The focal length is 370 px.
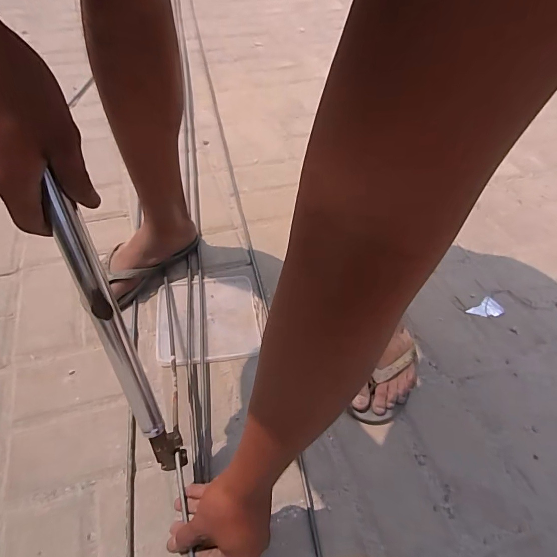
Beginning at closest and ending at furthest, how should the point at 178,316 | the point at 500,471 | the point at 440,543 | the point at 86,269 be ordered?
the point at 86,269
the point at 440,543
the point at 500,471
the point at 178,316

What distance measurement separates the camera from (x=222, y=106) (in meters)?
1.161

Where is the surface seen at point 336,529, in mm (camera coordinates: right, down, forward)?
(69, 307, 426)

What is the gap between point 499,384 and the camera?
22.52 inches

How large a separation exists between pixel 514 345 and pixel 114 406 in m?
0.643

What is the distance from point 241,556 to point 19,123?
0.375 metres

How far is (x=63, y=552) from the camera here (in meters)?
0.392

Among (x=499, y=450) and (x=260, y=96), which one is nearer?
(x=499, y=450)

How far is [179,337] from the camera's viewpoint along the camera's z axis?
0.595 m

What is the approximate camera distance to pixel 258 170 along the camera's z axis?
944mm

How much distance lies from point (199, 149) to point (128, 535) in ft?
2.908

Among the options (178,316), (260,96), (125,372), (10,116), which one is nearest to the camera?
(10,116)

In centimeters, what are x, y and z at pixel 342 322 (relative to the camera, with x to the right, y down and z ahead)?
(3.1, 2.3, 18.3)

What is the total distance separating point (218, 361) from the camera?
0.576 metres

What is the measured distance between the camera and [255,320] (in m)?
0.632

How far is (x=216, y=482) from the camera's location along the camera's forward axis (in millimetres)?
318

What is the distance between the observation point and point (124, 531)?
408 mm

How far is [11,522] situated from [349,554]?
16.08 inches

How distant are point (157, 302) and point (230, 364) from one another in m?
0.180

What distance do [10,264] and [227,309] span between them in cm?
43.4

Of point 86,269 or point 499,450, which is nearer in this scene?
point 86,269

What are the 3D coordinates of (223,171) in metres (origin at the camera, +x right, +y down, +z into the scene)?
(-0.138, -0.254, 0.943)

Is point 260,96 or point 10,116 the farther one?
point 260,96
